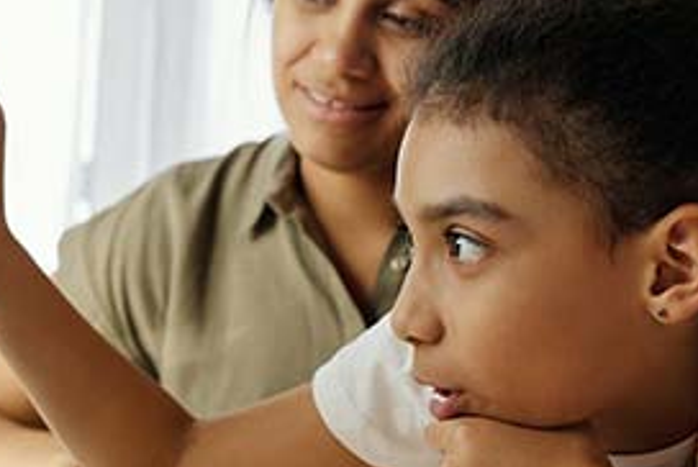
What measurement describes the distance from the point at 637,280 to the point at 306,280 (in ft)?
2.01

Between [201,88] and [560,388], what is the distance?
1642mm

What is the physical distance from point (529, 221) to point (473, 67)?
13 centimetres

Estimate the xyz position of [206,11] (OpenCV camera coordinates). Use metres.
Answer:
(-0.23, -0.35, 2.46)

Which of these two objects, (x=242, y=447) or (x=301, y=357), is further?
(x=301, y=357)

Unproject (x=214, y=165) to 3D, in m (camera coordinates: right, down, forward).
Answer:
(-0.14, -0.07, 1.59)

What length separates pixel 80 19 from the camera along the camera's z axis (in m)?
2.36

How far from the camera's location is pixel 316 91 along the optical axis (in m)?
1.45

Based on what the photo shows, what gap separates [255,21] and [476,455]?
5.80 ft

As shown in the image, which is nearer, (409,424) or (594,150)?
(594,150)

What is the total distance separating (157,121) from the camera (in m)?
2.42

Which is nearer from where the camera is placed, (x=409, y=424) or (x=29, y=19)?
(x=409, y=424)

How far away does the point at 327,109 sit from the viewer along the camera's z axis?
145 cm

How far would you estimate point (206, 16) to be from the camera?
96.9 inches

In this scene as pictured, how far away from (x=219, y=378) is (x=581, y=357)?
0.64 meters

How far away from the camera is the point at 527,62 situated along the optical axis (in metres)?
0.93

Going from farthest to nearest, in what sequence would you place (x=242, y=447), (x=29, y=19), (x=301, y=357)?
(x=29, y=19) > (x=301, y=357) > (x=242, y=447)

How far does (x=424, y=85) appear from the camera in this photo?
101cm

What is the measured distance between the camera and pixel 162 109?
2.43 m

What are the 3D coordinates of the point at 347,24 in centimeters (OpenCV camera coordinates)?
(0, -19, 143)

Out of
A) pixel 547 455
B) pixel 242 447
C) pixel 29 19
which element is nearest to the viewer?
pixel 547 455

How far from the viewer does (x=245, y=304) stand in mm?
1477

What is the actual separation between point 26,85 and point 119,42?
0.16 meters
